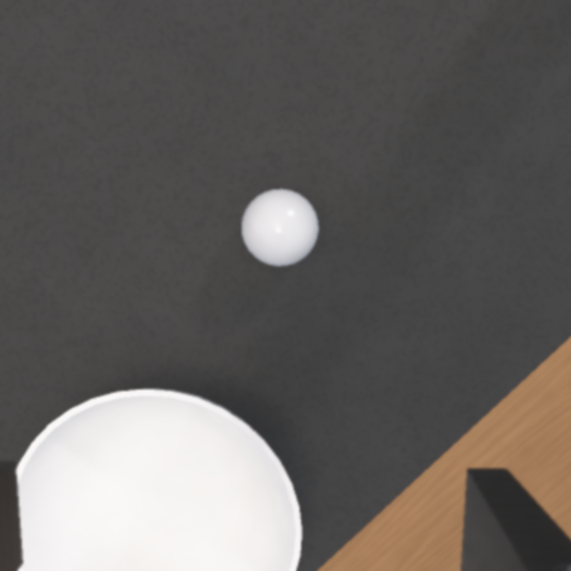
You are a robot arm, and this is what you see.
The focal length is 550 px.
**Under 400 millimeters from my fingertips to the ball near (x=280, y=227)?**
Yes.

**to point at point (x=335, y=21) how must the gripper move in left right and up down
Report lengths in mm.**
34 to the right and 156 up

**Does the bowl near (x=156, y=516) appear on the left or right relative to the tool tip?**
left

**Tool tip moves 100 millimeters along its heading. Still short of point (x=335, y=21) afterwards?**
Yes.

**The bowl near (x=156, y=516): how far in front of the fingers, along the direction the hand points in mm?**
227

